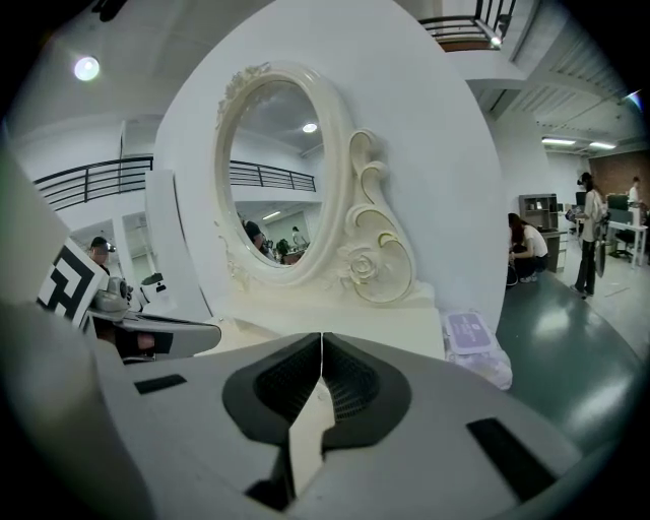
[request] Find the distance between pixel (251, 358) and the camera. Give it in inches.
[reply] Around 2.7 in.
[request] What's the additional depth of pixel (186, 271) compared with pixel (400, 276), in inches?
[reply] Around 29.9 in.
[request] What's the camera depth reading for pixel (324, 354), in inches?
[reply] Around 3.9 in.
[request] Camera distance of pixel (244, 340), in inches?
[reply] Around 16.5 in.
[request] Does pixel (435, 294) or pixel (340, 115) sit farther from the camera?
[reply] Pixel (435, 294).
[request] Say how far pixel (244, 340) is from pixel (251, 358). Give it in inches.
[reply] Around 18.2 in.
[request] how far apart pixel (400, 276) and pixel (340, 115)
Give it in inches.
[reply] Around 12.0 in.
